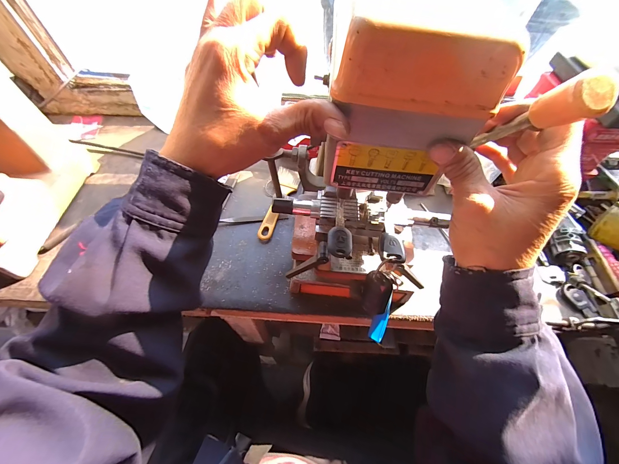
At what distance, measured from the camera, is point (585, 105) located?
0.444ft

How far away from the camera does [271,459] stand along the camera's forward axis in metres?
0.40

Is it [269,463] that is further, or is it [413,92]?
[269,463]

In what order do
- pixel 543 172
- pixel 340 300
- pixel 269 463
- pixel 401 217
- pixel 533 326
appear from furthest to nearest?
1. pixel 269 463
2. pixel 340 300
3. pixel 401 217
4. pixel 533 326
5. pixel 543 172

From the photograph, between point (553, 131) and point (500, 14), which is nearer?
point (553, 131)

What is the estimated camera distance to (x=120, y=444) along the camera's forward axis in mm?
200

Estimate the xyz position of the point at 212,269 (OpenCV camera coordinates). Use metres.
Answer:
(-0.131, 0.051, 0.364)

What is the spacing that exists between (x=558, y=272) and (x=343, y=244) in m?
0.35

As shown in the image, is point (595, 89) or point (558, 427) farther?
point (558, 427)

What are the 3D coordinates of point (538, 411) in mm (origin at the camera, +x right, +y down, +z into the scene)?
(160, 126, 189)

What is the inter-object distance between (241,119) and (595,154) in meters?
0.57

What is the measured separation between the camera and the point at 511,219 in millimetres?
181

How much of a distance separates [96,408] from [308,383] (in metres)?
0.80

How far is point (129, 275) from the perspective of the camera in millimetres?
191

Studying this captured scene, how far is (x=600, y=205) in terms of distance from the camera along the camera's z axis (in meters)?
0.45

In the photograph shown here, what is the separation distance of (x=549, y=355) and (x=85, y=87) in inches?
29.58

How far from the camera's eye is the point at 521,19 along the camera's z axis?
1.303 feet

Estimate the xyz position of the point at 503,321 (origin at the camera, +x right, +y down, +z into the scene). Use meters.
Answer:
(0.142, 0.065, 0.197)

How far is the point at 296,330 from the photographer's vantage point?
0.60 m

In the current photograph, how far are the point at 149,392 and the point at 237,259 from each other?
0.18m

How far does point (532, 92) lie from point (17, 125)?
0.78m

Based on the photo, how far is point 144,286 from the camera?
0.650 feet

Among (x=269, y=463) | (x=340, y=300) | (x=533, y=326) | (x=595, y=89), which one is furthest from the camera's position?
(x=269, y=463)
